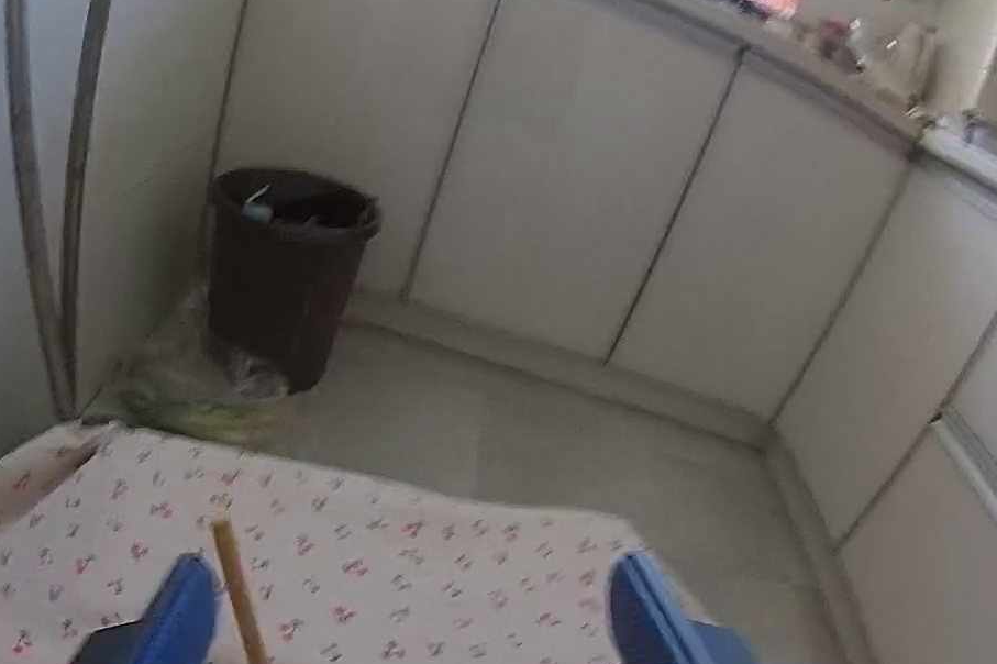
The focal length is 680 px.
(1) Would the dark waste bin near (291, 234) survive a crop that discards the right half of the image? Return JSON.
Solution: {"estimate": "yes"}
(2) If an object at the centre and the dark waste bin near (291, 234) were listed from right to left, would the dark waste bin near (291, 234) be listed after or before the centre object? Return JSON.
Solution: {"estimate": "after"}
